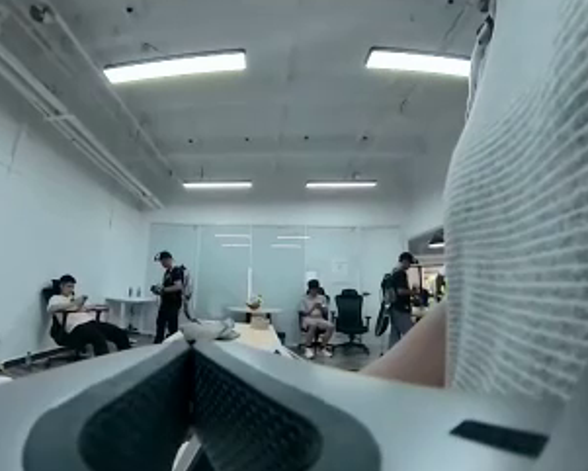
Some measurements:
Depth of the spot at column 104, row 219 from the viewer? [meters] Close to 3.941 m.
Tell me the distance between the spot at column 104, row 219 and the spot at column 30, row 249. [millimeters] I get 1668 mm.
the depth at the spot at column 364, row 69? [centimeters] About 339.7 cm from the camera.
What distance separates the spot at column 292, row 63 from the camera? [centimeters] Roughly 315.6 cm from the viewpoint.
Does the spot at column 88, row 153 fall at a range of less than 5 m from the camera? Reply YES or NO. YES
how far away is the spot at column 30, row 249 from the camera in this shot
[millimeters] It's roughly 2337 mm from the lens.
